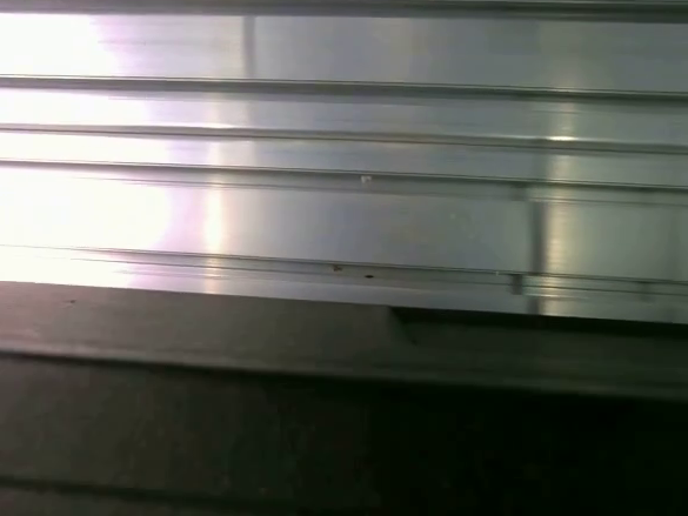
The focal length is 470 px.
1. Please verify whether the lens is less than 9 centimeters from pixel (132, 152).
no
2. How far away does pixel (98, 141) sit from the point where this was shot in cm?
22.6
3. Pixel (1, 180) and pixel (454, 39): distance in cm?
22.8
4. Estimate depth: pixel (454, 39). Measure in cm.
20.6
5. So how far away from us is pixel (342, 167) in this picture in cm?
21.5
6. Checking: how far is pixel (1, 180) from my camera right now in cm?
23.4
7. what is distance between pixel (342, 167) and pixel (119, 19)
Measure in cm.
12.5
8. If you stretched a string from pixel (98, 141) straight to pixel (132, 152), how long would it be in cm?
1.8
